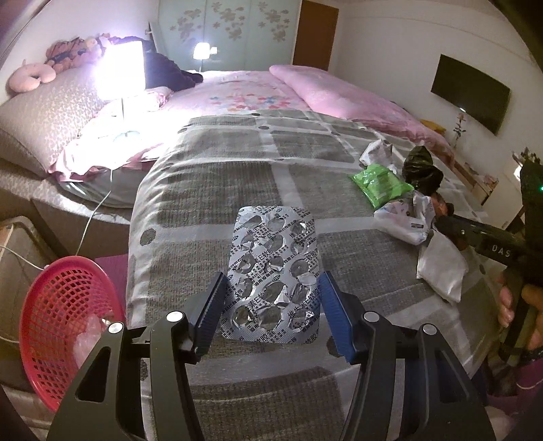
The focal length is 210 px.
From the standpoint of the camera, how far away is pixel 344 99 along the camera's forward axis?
0.701 meters

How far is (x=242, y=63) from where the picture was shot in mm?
2565

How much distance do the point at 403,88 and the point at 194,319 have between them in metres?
3.012

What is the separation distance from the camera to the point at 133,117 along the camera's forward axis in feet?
2.257

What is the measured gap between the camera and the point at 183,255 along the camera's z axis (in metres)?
0.138

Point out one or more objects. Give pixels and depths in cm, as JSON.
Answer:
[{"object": "bed", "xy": [238, 190], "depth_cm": 19.0}, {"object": "emptied foil blister pack", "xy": [275, 271], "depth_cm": 11.9}]

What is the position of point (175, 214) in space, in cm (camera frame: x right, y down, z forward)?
(-7.9, -0.9, 16.1)

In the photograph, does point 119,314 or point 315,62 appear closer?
point 119,314

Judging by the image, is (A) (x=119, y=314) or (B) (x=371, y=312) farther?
(A) (x=119, y=314)

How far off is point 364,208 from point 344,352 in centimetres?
16.5

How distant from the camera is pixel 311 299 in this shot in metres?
0.111

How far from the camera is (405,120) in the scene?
792 millimetres

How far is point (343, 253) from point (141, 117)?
3.109 feet

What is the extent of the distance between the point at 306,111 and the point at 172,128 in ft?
1.521

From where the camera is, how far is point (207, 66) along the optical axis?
2.476m

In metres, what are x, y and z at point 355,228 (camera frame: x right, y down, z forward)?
(0.076, 0.002, 0.181)

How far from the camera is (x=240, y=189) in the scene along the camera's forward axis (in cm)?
19.2

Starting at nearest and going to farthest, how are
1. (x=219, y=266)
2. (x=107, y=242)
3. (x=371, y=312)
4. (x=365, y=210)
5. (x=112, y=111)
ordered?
(x=371, y=312) < (x=219, y=266) < (x=365, y=210) < (x=107, y=242) < (x=112, y=111)
